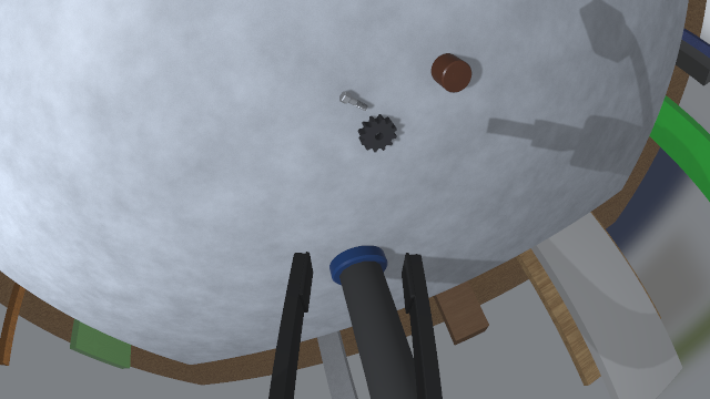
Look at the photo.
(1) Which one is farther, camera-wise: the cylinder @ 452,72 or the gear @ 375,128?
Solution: The gear
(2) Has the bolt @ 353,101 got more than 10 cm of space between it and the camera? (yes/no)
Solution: Yes
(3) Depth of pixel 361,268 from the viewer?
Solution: Around 39.0 cm
